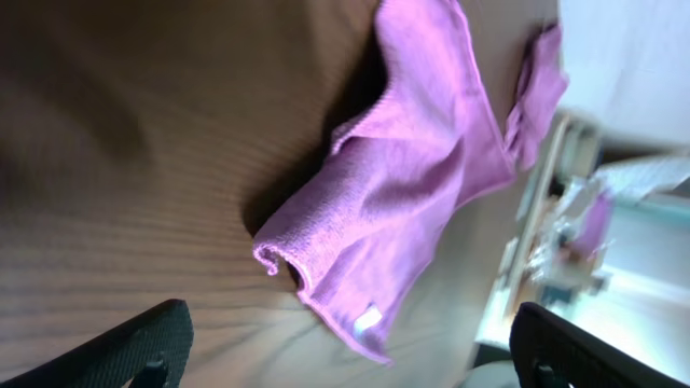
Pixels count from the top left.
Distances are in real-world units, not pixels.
Question: How much distance lies between the spot at pixel <98, 264> and the spot at pixel <46, 113>, point to point? Round it.
Answer: 5 cm

Question: Can you tell how far the spot at pixel <153, 83> is from the camera? Round it.
Answer: 12 cm

Question: What distance separates the spot at pixel <98, 264> from the camera? Round it.
Answer: 13 cm

Question: Where along the depth axis is the spot at pixel <399, 216>, counting from the camera? Round it.
Answer: 26 cm

Question: how far is the spot at pixel <400, 299> from the spot at pixel <153, 83> in real life
Round it.
Answer: 30 cm

